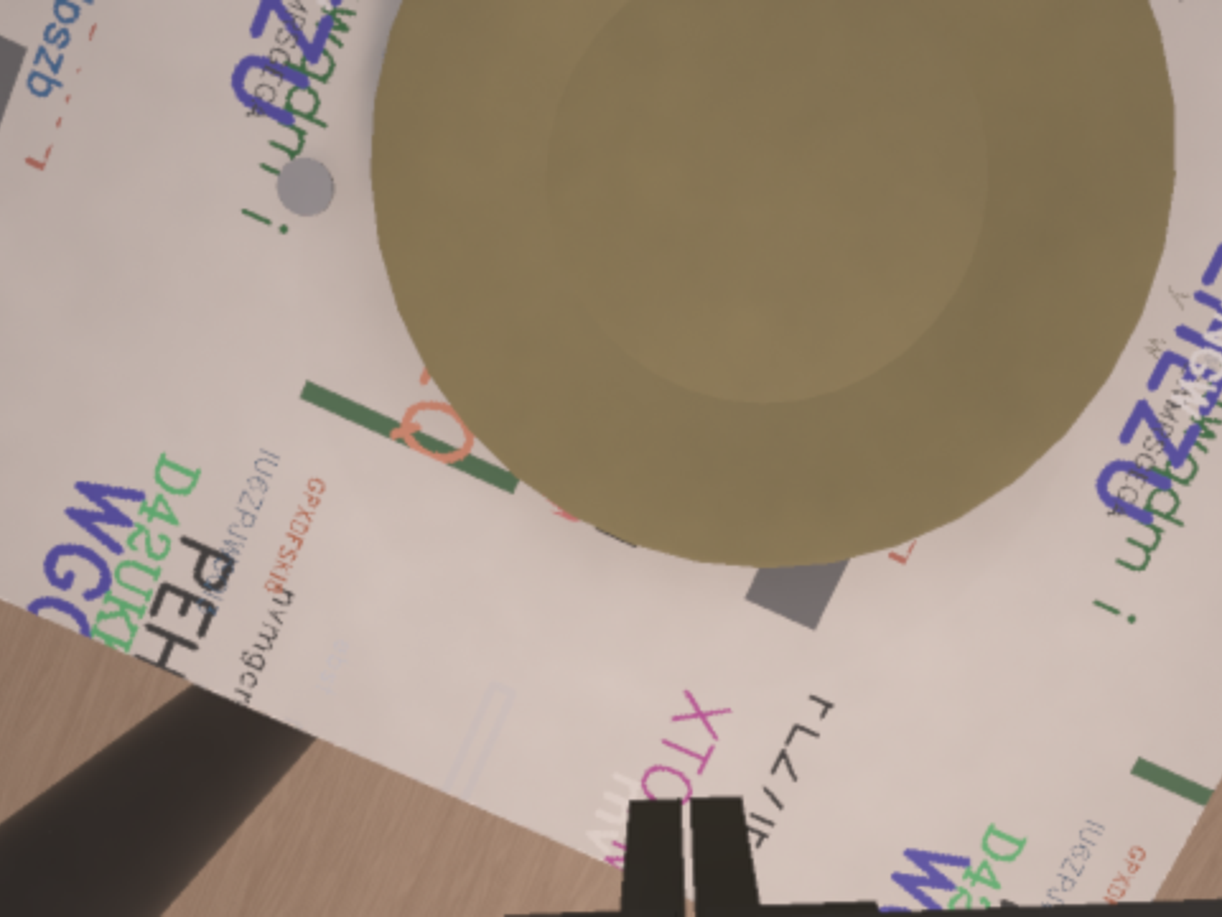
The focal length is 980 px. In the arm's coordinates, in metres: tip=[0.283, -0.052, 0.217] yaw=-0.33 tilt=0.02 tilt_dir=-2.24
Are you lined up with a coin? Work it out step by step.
Coin: at (306, 187)
Spot straight below the gripper: (677, 532)
Offset right in the picture ≈ -0.126 m
Offset up in the picture ≈ 0.127 m
Picture right, in the arm's axes = (cos(yaw), sin(yaw)) = (cos(-0.33), sin(-0.33)) = (0.946, -0.324)
Picture up, in the arm's axes = (-sin(yaw), cos(yaw)) = (0.324, 0.946)
Move = offset right × picture right + offset up × picture up = -0.126 × (0.946, -0.324) + 0.127 × (0.324, 0.946) = (-0.078, 0.161) m
Goal = tip + move = (0.283, -0.052) + (-0.078, 0.161) = (0.205, 0.109) m
Length of the move = √((-0.078)² + 0.161²) = 0.179 m
Lined up (within 0.02 m)? 0.179 ≥ 0.02, so no
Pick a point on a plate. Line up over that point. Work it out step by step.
Plate: at (772, 250)
Spot straight below the gripper: (677, 532)
Offset right in the picture ≈ 0.039 m
Offset up in the picture ≈ 0.097 m
Picture right, in the arm's axes = (cos(yaw), sin(yaw)) = (cos(-0.33), sin(-0.33)) = (0.946, -0.324)
Picture up, in the arm's axes = (-sin(yaw), cos(yaw)) = (0.324, 0.946)
Move = offset right × picture right + offset up × picture up = 0.039 × (0.946, -0.324) + 0.097 × (0.324, 0.946) = (0.068, 0.079) m
Goal = tip + move = (0.283, -0.052) + (0.068, 0.079) = (0.351, 0.027) m
Length of the move = √(0.068² + 0.079²) = 0.104 m
Lined up to begin with (within 0.02 m)? 0.104 ≥ 0.02, so no
